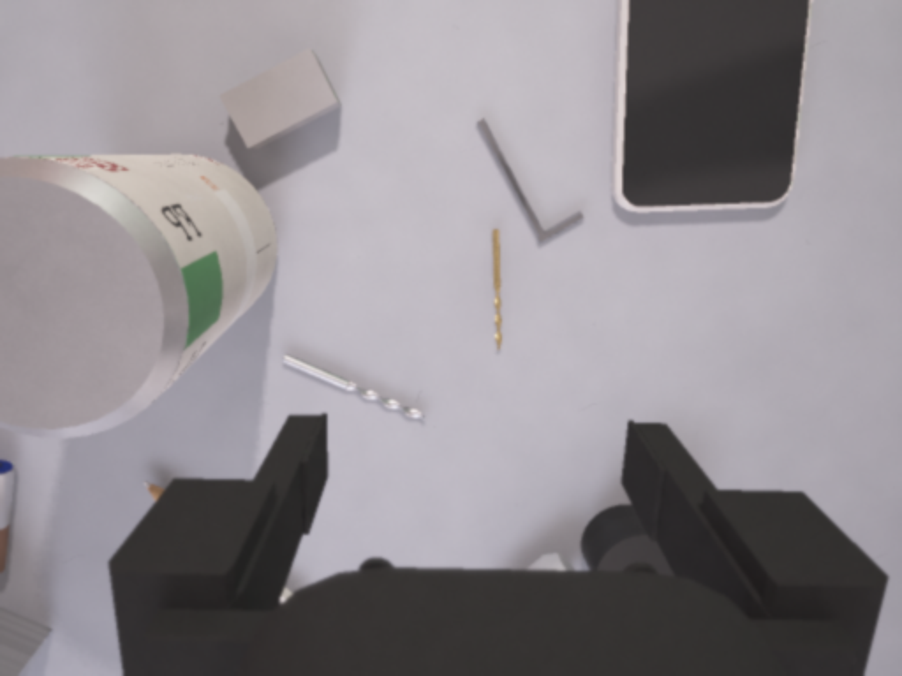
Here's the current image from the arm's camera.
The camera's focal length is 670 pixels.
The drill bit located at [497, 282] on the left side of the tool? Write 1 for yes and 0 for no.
0
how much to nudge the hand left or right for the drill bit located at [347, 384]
left by 48 mm
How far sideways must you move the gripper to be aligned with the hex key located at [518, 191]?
right by 22 mm
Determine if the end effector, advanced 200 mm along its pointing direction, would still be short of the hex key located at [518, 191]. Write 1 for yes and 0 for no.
0
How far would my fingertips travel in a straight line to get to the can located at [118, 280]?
about 90 mm
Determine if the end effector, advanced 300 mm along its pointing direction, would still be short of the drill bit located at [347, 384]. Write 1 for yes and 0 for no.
0
